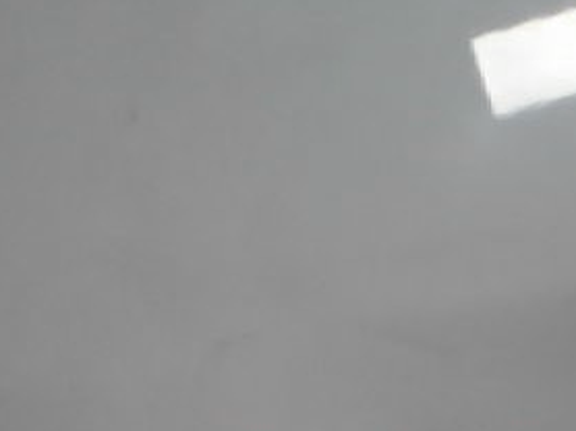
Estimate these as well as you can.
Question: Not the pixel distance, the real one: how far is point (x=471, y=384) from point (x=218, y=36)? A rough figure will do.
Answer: About 5 in apart.

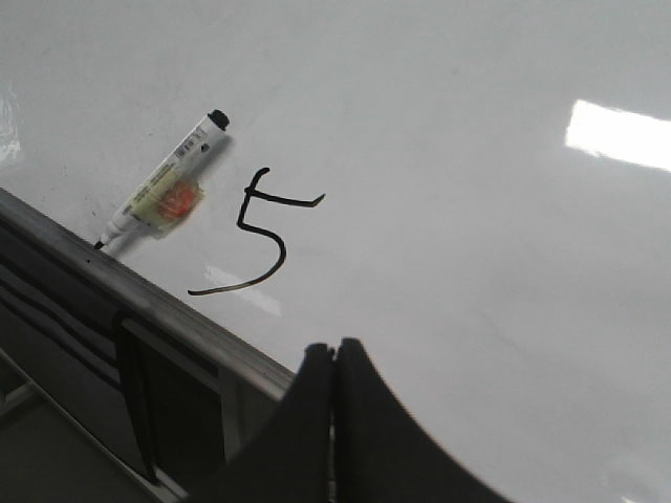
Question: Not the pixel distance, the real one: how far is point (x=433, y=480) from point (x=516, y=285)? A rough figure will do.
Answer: About 9 in apart.

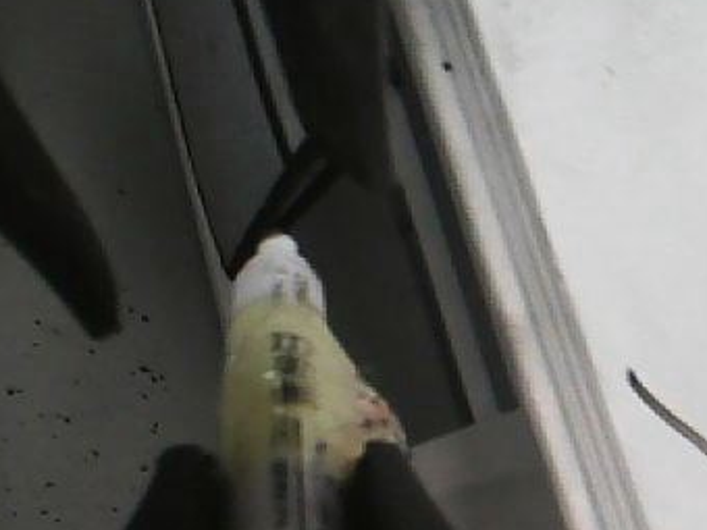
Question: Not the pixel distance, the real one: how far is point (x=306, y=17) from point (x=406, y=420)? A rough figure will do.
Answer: About 13 in apart.

